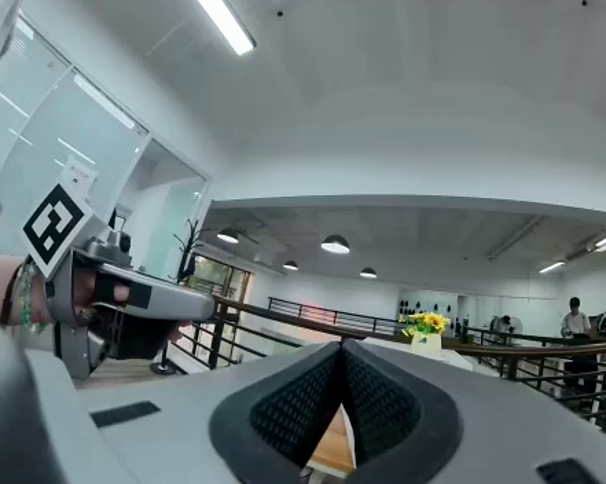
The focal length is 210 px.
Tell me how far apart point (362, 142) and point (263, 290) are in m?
6.213

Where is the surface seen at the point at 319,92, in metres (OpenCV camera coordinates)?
(0.143, -1.910, 2.343)

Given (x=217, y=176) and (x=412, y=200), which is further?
(x=217, y=176)

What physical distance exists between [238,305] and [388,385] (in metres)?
2.180

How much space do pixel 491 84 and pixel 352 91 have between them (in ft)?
5.527

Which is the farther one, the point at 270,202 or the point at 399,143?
the point at 270,202

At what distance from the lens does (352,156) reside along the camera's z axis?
1959 mm

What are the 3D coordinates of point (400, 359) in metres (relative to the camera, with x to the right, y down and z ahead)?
(0.041, 0.053, 0.078)

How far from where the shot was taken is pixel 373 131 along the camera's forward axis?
1.954m

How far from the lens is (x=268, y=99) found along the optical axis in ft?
8.375

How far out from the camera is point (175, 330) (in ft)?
0.628

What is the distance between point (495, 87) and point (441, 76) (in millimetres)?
672

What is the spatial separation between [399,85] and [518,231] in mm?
3673

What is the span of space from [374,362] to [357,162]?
205.3cm

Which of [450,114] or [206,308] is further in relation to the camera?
[450,114]

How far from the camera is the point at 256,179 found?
8.224 feet

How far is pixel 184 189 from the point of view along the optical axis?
8.980 feet

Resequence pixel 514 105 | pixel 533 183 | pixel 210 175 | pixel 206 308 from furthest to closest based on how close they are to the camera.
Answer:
pixel 210 175 → pixel 514 105 → pixel 533 183 → pixel 206 308

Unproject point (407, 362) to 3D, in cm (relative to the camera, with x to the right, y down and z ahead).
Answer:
(4.3, 5.2, 7.4)

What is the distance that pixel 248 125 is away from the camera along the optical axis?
9.645 feet

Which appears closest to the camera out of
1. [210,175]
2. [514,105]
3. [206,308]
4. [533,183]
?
[206,308]

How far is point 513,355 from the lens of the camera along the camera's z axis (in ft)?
2.806

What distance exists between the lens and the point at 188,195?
2635 mm
